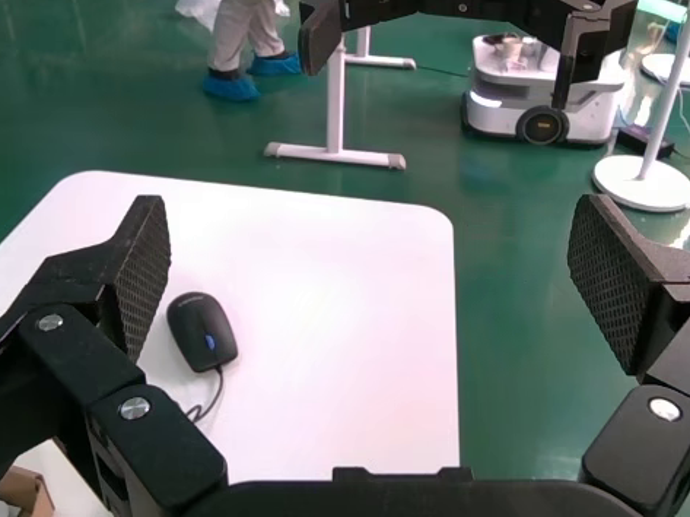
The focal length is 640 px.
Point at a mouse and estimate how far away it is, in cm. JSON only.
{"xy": [200, 330], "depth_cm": 67.4}
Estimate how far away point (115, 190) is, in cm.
94.6
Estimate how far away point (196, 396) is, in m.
0.65
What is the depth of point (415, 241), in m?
0.87
